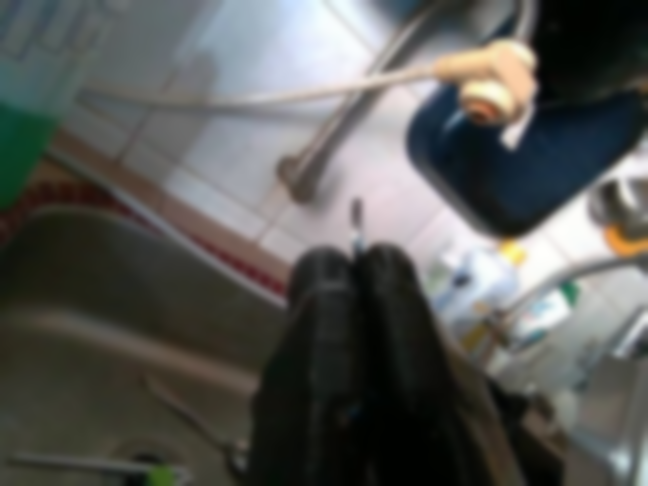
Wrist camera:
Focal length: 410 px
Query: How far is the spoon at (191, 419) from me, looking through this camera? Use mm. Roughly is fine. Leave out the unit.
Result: 441
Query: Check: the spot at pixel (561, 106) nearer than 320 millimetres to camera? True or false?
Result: False.
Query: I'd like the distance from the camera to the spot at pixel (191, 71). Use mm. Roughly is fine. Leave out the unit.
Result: 410
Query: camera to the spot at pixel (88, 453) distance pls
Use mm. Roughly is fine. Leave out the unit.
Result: 348
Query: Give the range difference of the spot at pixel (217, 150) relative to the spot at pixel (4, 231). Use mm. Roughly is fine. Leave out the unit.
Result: 184
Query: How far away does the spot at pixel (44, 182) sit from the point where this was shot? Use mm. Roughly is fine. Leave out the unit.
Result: 330
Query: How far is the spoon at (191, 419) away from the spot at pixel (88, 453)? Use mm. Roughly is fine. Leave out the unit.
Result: 110
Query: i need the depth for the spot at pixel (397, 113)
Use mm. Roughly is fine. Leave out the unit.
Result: 491
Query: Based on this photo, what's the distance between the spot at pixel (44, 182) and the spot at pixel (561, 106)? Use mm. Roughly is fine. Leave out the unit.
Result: 537
